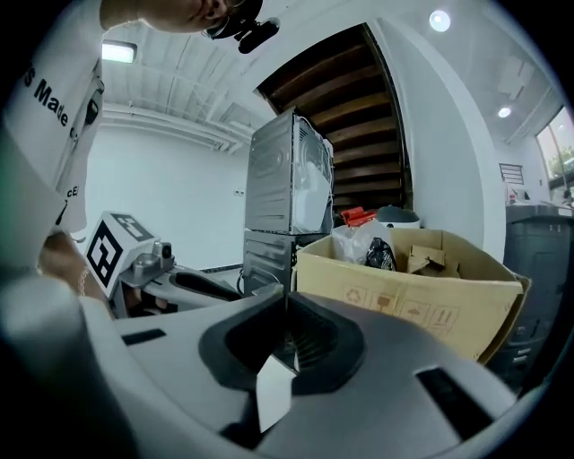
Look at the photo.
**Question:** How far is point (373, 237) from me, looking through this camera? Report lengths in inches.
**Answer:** 17.4 in from the camera.

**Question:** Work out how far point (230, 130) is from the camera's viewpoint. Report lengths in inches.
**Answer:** That's 68.8 in.

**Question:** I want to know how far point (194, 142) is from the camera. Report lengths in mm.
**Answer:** Approximately 1863 mm.

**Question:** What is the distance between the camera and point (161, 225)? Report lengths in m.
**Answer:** Point (161, 225) sits about 1.636 m away.

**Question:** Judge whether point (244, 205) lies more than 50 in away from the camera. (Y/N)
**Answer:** Y

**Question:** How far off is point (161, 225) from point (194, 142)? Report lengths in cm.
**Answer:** Around 150.3 cm.

